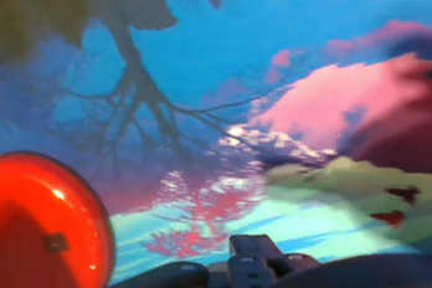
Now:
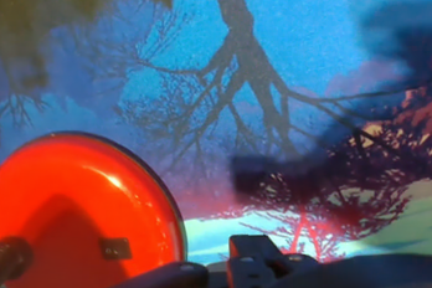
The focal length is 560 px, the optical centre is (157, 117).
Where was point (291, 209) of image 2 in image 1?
[188, 199]
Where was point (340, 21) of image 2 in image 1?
[202, 52]
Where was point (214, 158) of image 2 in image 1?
[127, 163]
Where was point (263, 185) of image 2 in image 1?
[165, 182]
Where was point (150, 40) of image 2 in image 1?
[69, 74]
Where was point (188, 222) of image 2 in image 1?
[113, 217]
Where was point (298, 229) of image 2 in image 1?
[196, 215]
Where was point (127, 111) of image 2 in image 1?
[58, 131]
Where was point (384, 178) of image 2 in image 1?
[249, 168]
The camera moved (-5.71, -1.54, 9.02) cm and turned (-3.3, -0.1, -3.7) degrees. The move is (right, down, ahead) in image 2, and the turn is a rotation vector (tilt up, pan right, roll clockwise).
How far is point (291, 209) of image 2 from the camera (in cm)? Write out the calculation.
In image 1: (188, 199)
Lens distortion: small
Without the rotation = (188, 199) rotated by (3.3, 0.1, 3.7) degrees = (184, 168)
Shift in x = 184 − 291 = -107 px
Pixels from centre = 184 − 157 = 27 px
Depth = (focal length × move right − pixels from centre × move ahead) / shift = (560 × (-5.71) − 27 × 9.02) / (-107) = (-3197.6 − 243.54) / (-107) = -3441.14 / (-107) = 32.2 cm
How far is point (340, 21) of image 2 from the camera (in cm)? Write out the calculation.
In image 1: (202, 52)
Lens distortion: small
Without the rotation = (202, 52) rotated by (3.3, 0.1, 3.7) degrees = (209, 22)
Shift in x = 209 − 340 = -131 px
Pixels from centre = 209 − 157 = 52 px
Depth = (focal length × move right − pixels from centre × move ahead) / shift = (560 × (-5.71) − 52 × 9.02) / (-131) = (-3197.6 − 469.04) / (-131) = -3666.64 / (-131) = 28.0 cm
